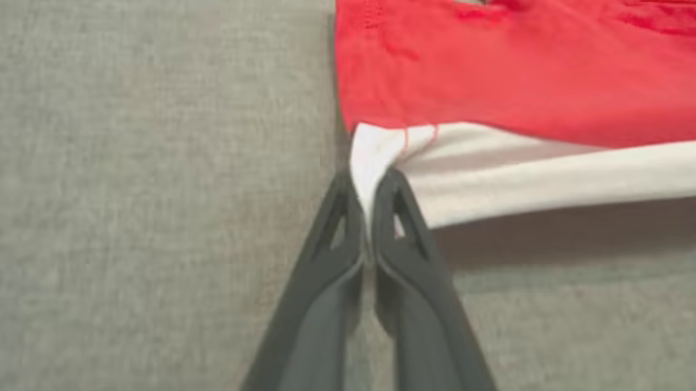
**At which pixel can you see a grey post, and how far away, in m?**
grey post not visible

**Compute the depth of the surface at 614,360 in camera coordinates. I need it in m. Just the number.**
0.131

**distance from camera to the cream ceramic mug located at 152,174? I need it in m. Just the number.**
not visible

